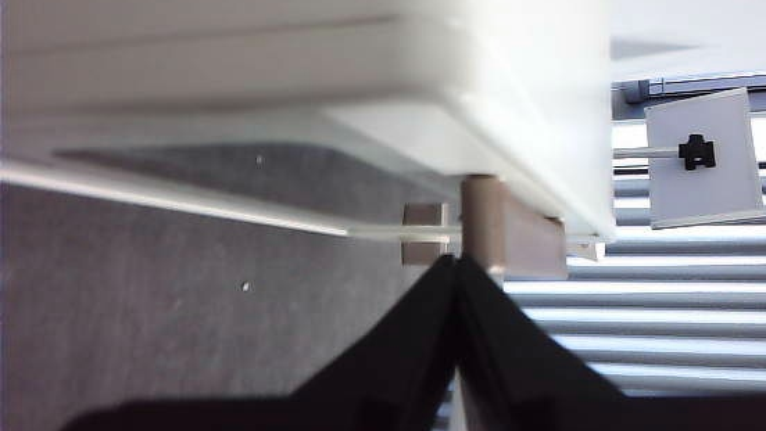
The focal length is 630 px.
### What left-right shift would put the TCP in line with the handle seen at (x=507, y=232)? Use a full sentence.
Measured sideways from the fingers, the position of the handle seen at (x=507, y=232) is 14mm to the right.

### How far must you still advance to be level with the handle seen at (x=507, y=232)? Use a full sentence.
The gripper's remaining advance to be level with the handle seen at (x=507, y=232) is 52mm.

